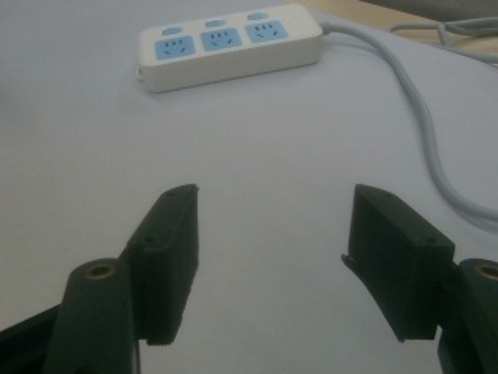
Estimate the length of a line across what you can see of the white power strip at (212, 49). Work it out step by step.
True span ≈ 16.3 cm
Edge pixels: (141, 62), (320, 30)
Apparent span = sqrt((320 - 141)^2 + (62 - 30)^2) = 182 px
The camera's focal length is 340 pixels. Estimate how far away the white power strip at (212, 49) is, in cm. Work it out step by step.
Distance from the camera = focal length * true span / apparent span = 340 * 16.3 / 182 = 30.5 cm
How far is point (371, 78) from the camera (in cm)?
30.9
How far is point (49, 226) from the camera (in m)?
0.228
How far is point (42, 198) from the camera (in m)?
0.242
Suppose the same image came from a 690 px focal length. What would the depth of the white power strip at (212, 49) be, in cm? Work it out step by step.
Distance from the camera = focal length * true span / apparent span = 690 * 16.3 / 182 = 61.8 cm
